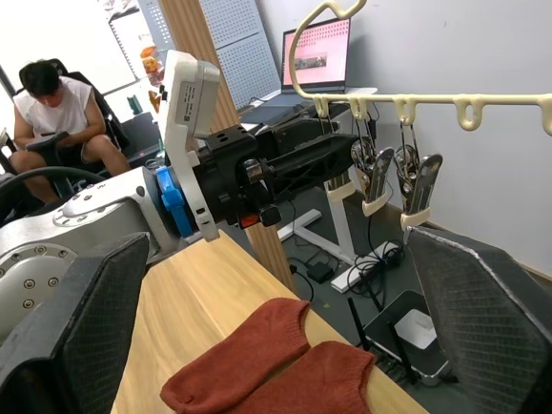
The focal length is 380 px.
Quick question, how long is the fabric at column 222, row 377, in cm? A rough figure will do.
18 cm, roughly.
